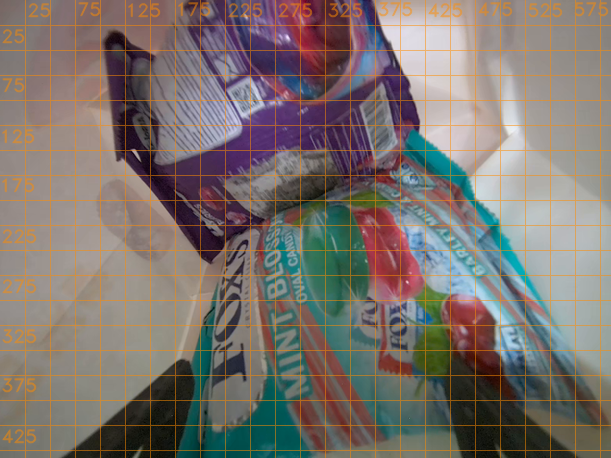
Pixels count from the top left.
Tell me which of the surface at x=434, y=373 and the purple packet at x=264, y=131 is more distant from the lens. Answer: the purple packet at x=264, y=131
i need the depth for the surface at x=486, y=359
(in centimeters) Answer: 8.6 cm
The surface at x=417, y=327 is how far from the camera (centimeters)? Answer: 9.8 cm
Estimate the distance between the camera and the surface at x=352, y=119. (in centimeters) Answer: 12.1 cm
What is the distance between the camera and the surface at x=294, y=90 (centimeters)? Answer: 10.6 cm
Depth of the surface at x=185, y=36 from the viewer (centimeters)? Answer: 9.7 cm
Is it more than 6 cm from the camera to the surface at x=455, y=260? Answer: yes
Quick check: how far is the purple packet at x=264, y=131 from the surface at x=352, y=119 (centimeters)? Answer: 4.2 cm
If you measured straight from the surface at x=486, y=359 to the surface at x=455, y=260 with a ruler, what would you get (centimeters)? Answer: 3.5 cm
